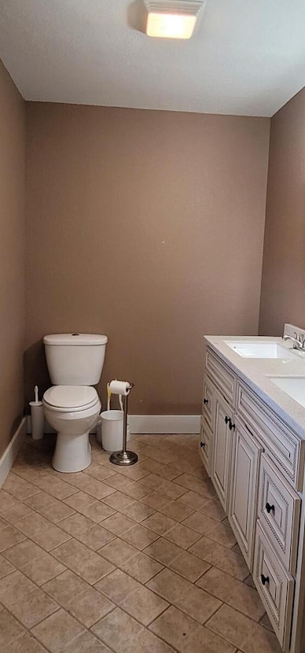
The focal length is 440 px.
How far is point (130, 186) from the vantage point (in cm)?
300

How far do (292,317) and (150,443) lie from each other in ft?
4.39

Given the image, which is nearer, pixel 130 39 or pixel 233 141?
pixel 130 39

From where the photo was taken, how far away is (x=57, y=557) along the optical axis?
76.1 inches

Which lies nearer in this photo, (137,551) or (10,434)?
(137,551)

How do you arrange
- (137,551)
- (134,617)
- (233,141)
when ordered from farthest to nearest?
(233,141) → (137,551) → (134,617)

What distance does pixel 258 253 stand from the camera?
317 cm

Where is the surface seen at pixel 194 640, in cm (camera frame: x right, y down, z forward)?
(15, 107, 154)

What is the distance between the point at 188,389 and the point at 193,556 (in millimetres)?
1423

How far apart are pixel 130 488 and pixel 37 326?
4.25 feet

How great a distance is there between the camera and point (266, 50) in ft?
6.81

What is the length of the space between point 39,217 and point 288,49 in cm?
181

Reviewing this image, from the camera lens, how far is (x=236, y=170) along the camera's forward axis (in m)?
3.05

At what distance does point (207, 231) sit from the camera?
10.2 feet

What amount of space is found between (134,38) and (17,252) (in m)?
1.43

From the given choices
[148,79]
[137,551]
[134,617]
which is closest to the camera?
[134,617]

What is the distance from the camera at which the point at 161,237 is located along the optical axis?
307 centimetres

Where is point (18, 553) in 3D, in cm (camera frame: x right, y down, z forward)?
(-58, 99, 196)

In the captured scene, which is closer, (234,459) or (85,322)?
(234,459)

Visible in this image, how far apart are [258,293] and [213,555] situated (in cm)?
184

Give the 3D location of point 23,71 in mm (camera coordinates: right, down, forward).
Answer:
(-732, -1445, 2416)

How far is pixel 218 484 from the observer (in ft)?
7.55

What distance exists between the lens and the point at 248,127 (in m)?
3.01
